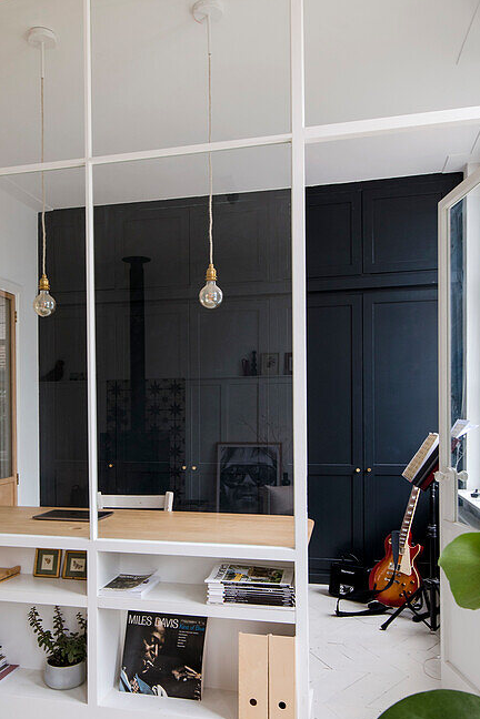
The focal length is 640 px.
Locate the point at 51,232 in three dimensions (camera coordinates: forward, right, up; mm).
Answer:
(2471, -710, 465)

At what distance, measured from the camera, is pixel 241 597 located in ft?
6.97

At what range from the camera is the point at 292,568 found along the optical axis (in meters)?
2.20

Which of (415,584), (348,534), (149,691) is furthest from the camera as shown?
(348,534)

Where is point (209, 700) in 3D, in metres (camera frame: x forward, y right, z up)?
(2.17, -0.11, -1.24)

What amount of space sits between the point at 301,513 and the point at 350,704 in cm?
104

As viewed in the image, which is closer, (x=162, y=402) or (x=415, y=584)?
(x=162, y=402)

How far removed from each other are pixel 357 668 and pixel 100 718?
137cm

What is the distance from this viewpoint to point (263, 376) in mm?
2230

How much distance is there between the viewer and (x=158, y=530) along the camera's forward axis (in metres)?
2.24

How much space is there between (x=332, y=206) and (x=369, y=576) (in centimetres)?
256

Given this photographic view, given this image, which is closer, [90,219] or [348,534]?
[90,219]

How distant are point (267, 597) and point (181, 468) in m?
0.54

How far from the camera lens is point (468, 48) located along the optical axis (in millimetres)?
2403

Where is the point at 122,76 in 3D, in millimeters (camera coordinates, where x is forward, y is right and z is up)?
(2559, -443, 1037)

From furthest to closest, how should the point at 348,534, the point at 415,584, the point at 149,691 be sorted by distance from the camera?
the point at 348,534, the point at 415,584, the point at 149,691

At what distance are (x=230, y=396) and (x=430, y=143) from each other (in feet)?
7.46

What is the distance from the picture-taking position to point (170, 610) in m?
2.17

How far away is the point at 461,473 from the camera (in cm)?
261

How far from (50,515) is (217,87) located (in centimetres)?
166

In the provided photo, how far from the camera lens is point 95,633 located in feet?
7.14

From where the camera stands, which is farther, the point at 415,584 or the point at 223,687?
the point at 415,584

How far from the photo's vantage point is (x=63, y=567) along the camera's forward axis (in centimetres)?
240
